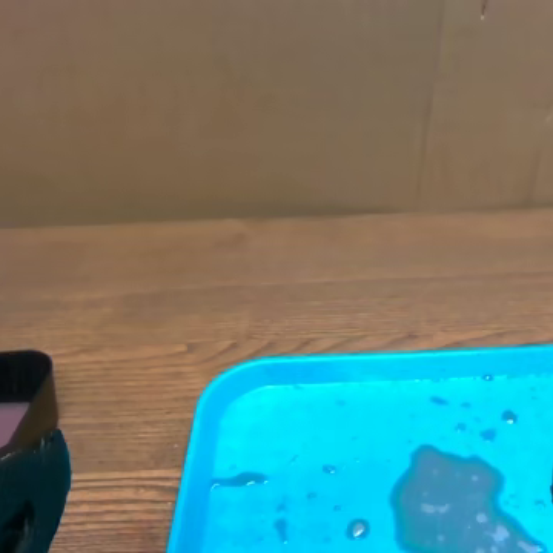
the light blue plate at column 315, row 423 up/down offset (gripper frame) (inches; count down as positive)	6.0
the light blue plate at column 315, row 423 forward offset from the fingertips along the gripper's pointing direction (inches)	6.9
